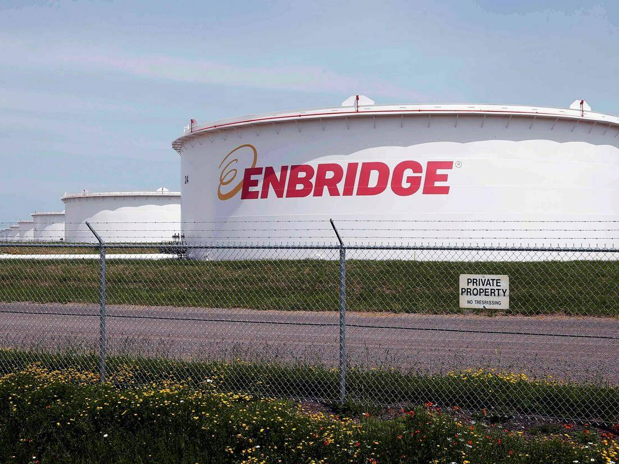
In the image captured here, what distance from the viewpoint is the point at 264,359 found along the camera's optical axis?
9.37m

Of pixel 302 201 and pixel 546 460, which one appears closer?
pixel 546 460

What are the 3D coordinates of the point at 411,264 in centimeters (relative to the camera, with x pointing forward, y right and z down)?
(1920, 315, 101)

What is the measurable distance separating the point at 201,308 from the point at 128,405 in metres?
9.50

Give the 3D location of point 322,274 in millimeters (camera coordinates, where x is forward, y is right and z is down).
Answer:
(18808, 405, 1284)

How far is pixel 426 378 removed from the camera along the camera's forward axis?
7564 millimetres

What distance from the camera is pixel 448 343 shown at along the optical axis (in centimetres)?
1137

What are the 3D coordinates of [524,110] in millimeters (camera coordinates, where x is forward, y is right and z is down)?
(22009, 7635, -4302)

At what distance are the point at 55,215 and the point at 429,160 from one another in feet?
177

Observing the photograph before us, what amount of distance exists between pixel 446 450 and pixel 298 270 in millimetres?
14313

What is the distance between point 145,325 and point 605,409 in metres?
9.56

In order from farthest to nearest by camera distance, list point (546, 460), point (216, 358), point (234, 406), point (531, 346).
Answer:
1. point (531, 346)
2. point (216, 358)
3. point (234, 406)
4. point (546, 460)

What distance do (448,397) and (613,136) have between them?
2005 cm

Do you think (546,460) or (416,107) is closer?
(546,460)

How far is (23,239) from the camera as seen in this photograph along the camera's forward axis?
6857 centimetres

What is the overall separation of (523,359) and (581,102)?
1666 centimetres

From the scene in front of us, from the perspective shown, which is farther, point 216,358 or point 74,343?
point 74,343

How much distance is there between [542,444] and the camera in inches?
222

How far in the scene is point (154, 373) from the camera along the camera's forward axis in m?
8.16

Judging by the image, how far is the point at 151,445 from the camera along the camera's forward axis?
230 inches

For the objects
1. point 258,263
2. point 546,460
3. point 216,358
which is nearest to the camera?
point 546,460

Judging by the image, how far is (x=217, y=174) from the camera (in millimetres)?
25525

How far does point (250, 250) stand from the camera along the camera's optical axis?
77.5 feet
